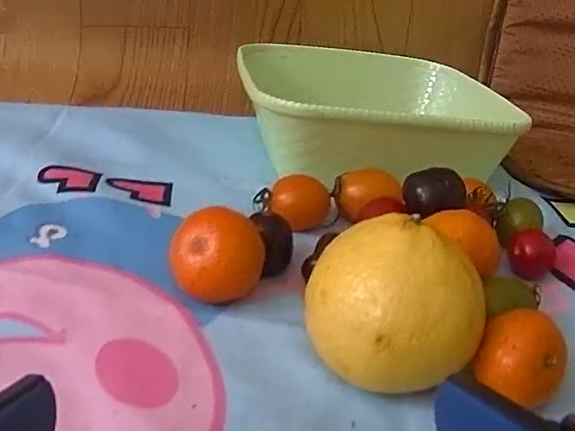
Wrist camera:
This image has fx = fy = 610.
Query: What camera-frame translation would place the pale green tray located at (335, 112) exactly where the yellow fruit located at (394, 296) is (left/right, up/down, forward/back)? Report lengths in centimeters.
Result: right: 0.3, then down: 8.2, then back: 11.5
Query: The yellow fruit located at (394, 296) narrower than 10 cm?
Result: yes
